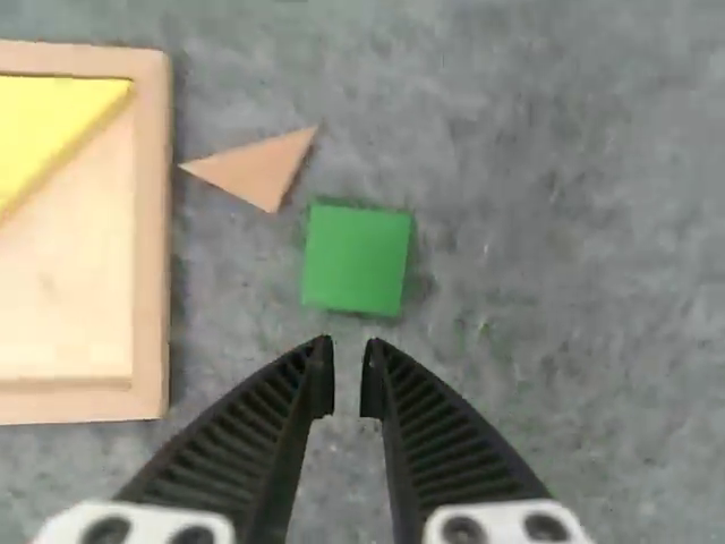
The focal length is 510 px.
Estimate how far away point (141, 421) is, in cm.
17.7
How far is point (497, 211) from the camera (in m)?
0.194
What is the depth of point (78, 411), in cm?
16.7
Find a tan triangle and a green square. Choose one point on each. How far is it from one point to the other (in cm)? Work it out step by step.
Tan triangle: at (255, 167), depth ≈ 18.0 cm
Green square: at (357, 257), depth ≈ 18.0 cm
Difference across the image ≈ 4.8 cm
Depth difference = 18.0 − 18.0 = 0.0 cm
Distance = √(difference across the image² + depth difference²) = √(4.8² + 0.0²) = 4.8 cm
